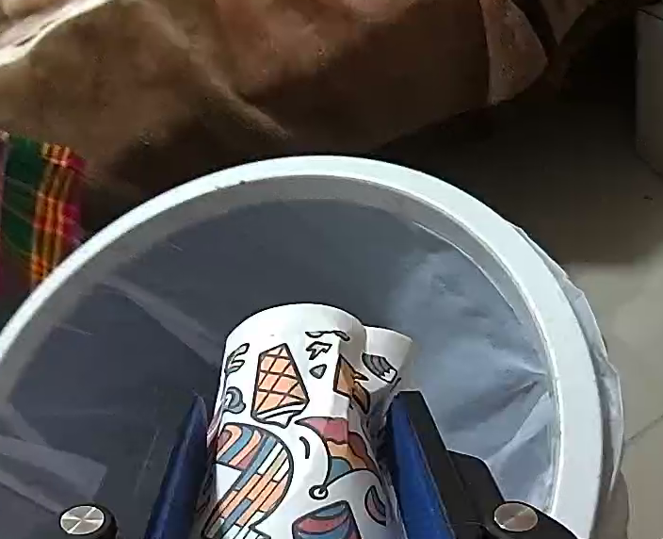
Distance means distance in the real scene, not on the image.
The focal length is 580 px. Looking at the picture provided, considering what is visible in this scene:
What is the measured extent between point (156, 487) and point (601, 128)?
0.977 metres

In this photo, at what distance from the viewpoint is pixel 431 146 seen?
0.668 metres

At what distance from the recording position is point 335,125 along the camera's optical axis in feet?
2.007

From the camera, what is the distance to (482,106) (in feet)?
2.116

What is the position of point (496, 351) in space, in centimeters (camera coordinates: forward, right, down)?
(19.1, 5.6, 2.7)

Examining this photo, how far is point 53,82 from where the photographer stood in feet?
1.873

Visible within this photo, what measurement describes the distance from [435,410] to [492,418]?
0.042 metres

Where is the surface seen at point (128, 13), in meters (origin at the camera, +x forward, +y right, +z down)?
(0.580, -0.223, -0.288)

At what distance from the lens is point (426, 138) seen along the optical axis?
0.672m

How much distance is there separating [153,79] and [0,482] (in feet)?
1.547

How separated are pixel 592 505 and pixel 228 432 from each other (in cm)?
8.7

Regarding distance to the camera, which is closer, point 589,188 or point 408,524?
point 408,524

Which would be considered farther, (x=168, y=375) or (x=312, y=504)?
(x=168, y=375)

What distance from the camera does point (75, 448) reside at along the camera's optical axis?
249 millimetres

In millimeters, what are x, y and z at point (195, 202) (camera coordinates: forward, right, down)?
(248, -59, -29)

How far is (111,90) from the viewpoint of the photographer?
1.885ft

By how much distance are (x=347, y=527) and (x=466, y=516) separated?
22 mm

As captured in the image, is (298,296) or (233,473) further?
(298,296)

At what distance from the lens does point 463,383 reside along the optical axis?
0.703 feet

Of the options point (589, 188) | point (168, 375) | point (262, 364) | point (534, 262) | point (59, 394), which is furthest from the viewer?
point (589, 188)

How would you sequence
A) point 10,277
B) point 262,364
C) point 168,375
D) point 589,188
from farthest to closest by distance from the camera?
point 589,188
point 10,277
point 168,375
point 262,364

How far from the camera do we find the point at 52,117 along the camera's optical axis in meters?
0.567

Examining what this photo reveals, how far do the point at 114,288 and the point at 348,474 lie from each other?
0.190m
